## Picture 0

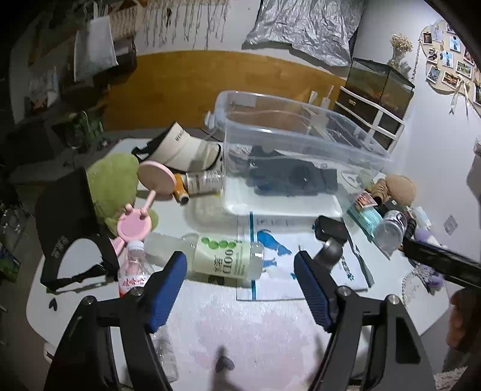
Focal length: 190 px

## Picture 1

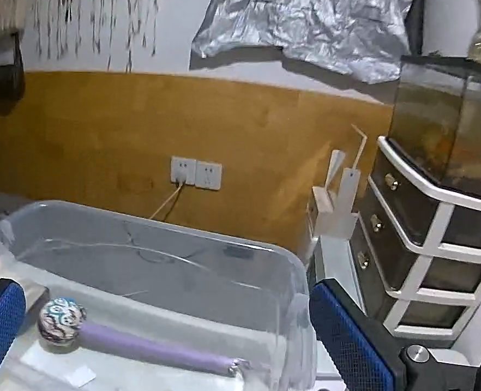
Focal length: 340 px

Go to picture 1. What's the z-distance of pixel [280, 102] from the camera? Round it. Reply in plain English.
38 inches.
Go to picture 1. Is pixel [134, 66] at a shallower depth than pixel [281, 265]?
No
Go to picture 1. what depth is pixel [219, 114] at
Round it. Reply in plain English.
About 40 inches.
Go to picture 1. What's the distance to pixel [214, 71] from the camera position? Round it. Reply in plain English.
38 inches from the camera.
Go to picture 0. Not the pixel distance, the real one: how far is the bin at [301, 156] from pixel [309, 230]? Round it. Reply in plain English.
Somewhere around 7 inches.
